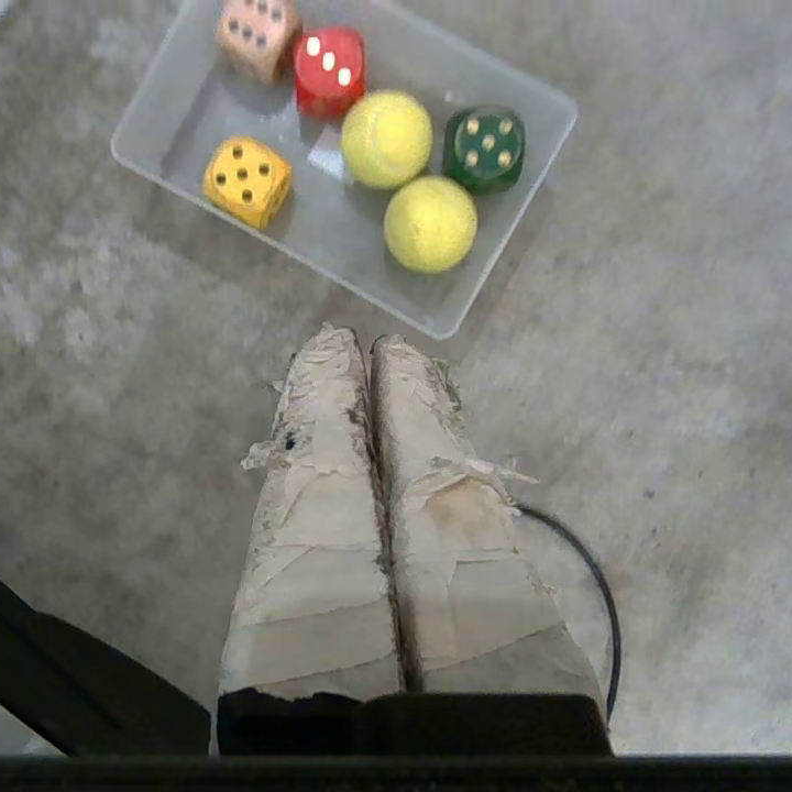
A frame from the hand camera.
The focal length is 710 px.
Question: To reach the brown wooden die at (254, 40), which vertical direction in the picture must the yellow die at (244, 174) travel?
Answer: up

Question: Is the dark green die at (484, 135) to the left or right of the yellow die at (244, 174) in the image?
Answer: right

Question: To reach the dark green die at (484, 135), which way would the red die at (328, 56) need to slide across the image, right or left?
Answer: right

Question: Horizontally in the photo, is the path from the dark green die at (484, 135) to the brown wooden die at (254, 40) to the right or to the left?
Answer: left

Question: Is the yellow die at (244, 174) narrower than 13 centimetres or not?
Answer: yes

Question: Is the dark green die at (484, 135) narrow enough to go between the gripper's fingers at their full opening of 3 centimetres?
Answer: no

